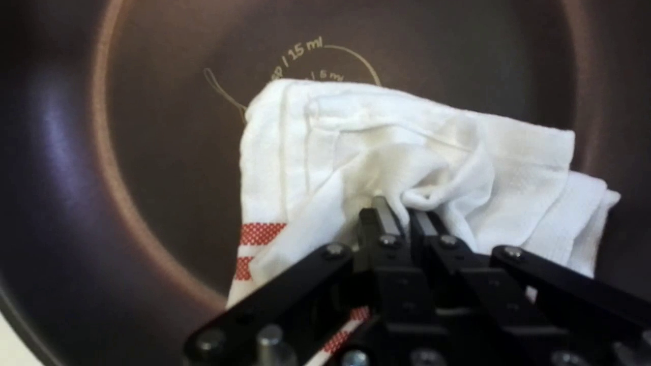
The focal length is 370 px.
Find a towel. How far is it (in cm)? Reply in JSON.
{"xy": [349, 141], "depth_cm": 15.6}
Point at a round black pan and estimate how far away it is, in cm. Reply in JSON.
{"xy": [134, 75], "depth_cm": 19.7}
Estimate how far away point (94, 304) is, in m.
0.184
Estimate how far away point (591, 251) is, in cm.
15.1
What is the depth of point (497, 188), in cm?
15.3
